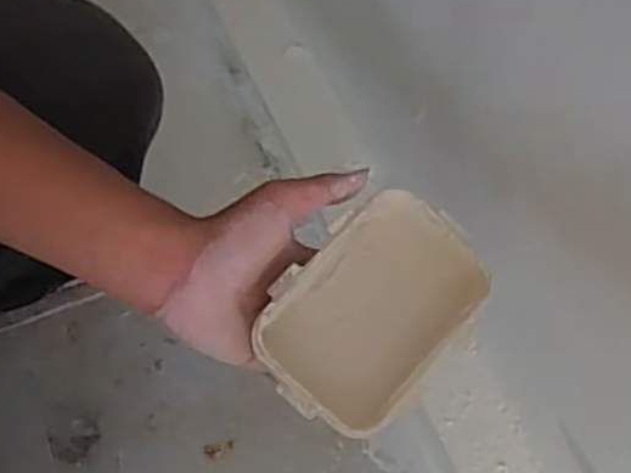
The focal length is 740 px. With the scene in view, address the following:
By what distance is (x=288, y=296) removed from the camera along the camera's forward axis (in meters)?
0.427

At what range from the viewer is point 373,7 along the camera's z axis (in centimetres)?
76.8

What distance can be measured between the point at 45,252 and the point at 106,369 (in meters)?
0.357

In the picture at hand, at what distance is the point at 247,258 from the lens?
424 millimetres

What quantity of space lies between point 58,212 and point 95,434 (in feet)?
1.238

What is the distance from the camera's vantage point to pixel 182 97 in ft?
2.943

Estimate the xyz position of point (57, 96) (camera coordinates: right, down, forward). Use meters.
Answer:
(-0.176, -0.094, 0.541)

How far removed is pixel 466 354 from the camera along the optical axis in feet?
2.256

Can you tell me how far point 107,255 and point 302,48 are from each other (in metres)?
0.501

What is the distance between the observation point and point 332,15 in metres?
0.832

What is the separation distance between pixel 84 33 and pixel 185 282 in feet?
0.677

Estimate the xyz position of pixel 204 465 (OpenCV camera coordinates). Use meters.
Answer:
(-0.105, 0.220, 0.704)

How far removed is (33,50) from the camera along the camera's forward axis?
52.6 cm

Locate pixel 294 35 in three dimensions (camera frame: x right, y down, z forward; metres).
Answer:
(-0.021, -0.221, 0.863)

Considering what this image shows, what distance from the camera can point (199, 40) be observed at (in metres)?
0.925

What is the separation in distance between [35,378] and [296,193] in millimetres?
431

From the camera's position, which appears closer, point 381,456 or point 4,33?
point 4,33

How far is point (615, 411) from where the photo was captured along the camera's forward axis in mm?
621

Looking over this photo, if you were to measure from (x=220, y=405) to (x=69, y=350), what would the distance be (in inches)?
6.44
